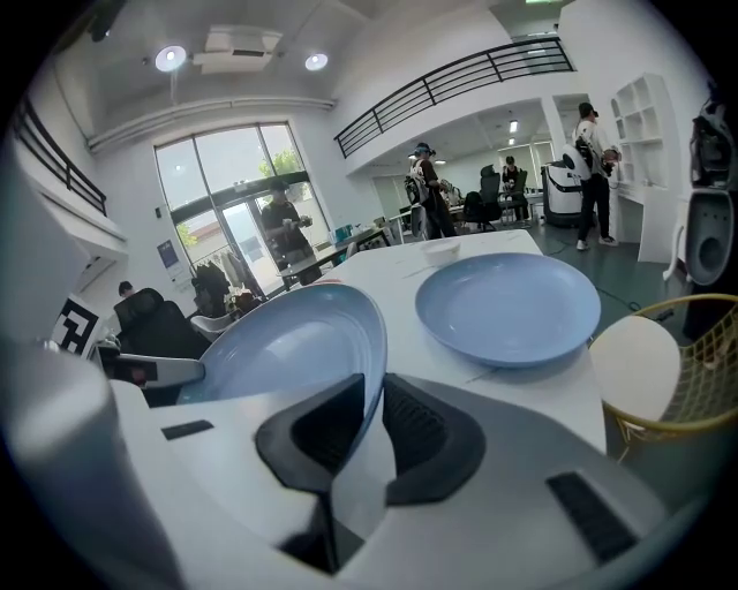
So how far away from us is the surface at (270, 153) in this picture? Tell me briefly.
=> Maybe 3.4 m.
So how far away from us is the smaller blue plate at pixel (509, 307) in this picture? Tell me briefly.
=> Around 0.2 m.
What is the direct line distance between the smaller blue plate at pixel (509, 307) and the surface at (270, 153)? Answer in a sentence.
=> They're about 5.6 m apart.
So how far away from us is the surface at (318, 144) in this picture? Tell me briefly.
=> Approximately 4.0 m.
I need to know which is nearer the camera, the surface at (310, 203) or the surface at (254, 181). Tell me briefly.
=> The surface at (254, 181), it seems.
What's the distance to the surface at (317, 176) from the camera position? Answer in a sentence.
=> That's 4.1 m.
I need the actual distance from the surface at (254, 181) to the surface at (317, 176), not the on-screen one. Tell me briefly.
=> Roughly 1.7 m in a straight line.
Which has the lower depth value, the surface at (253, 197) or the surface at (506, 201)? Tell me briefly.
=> Should be the surface at (506, 201).
